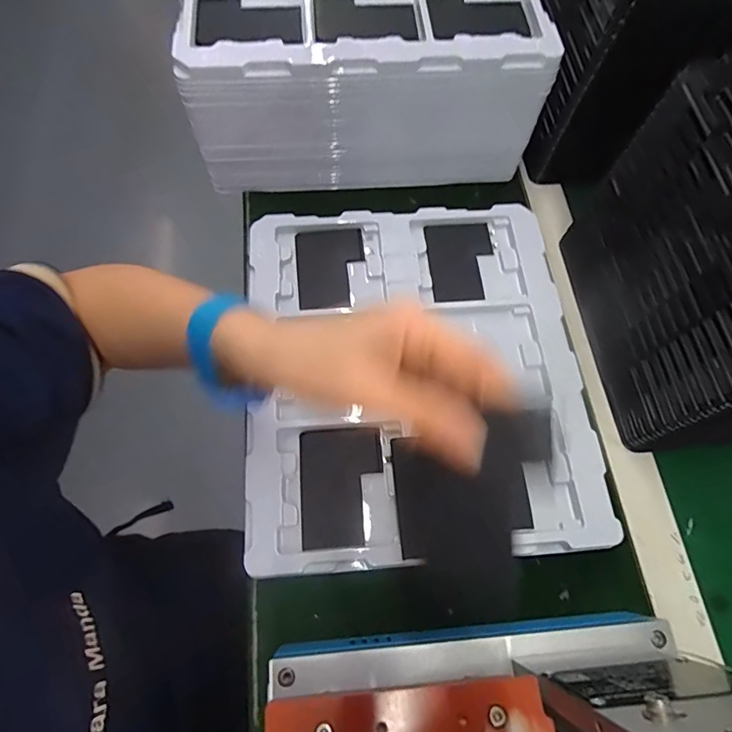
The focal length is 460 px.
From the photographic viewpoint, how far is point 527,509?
35.9 centimetres

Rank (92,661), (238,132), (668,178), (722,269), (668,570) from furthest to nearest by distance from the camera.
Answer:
(238,132) → (668,570) → (668,178) → (722,269) → (92,661)

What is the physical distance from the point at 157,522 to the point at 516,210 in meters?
0.490

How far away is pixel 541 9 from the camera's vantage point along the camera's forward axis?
16.01 inches

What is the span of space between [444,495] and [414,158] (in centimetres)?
32.8

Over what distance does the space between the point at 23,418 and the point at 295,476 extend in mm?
182

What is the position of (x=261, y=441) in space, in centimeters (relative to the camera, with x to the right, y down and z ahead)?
(-8.2, 6.0, 36.5)

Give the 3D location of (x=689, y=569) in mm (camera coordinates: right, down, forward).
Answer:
(249, 157, 357)

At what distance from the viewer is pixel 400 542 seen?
13.54 inches

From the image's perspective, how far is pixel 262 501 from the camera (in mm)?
351

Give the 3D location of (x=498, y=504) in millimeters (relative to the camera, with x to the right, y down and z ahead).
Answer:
(103, 108, 361)

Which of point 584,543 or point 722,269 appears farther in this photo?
point 584,543

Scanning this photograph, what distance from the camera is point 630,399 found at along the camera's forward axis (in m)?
0.377

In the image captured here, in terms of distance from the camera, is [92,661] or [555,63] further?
[555,63]

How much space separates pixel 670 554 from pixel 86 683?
0.394 meters

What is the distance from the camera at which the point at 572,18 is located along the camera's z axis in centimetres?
39.6

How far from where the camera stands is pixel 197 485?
493 mm

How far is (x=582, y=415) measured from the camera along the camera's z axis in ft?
1.245

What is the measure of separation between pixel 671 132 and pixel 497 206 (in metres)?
0.158

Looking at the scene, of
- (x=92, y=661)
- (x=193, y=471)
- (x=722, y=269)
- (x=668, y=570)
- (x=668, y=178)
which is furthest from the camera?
(x=193, y=471)

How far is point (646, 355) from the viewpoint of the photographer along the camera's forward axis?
1.169ft

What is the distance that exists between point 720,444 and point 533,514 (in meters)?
0.189

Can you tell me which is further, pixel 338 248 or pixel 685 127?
pixel 338 248
